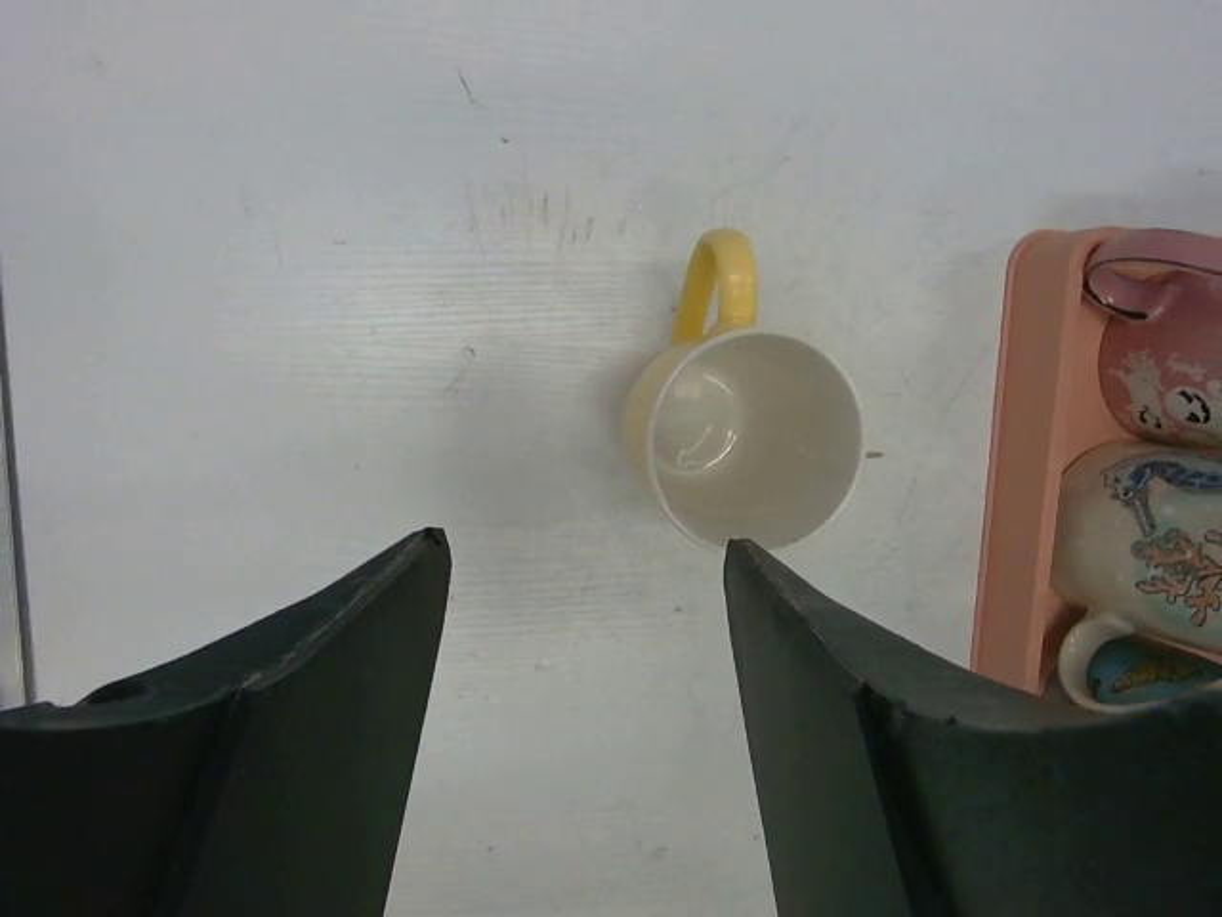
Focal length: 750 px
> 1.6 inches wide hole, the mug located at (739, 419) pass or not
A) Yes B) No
B) No
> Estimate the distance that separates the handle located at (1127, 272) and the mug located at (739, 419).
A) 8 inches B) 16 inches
A) 8 inches
